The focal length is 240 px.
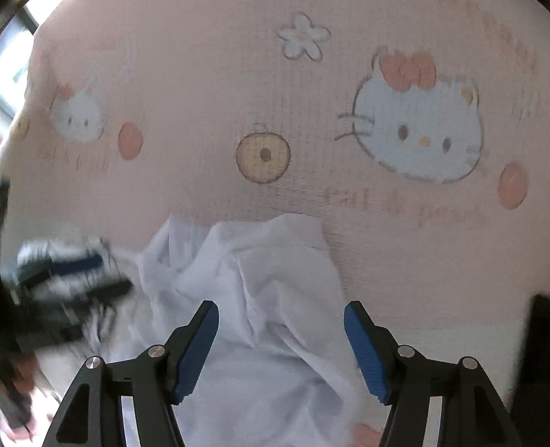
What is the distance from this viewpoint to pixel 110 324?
0.928ft

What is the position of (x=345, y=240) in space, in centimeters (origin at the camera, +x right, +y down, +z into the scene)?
(8.6, 2.0, 27.7)

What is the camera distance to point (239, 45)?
0.772 feet

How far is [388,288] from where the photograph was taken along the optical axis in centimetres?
24.7

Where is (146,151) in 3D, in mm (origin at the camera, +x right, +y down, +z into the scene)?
(-196, -112, 310)

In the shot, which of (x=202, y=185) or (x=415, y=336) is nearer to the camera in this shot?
(x=415, y=336)

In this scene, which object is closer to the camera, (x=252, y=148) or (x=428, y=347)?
(x=428, y=347)

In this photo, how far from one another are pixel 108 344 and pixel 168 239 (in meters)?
0.21

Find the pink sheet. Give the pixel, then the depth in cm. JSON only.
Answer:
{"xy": [398, 264], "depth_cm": 25.5}

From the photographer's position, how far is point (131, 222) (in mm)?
337

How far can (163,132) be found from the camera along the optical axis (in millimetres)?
296

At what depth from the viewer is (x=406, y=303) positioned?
236 mm

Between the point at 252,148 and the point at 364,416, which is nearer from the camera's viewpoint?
the point at 364,416

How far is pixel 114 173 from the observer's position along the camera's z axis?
0.33 metres

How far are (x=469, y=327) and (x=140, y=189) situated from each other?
516 millimetres

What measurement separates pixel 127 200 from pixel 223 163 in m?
0.18

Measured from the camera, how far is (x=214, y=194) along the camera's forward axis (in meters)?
0.32

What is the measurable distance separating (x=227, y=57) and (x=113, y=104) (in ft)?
0.62
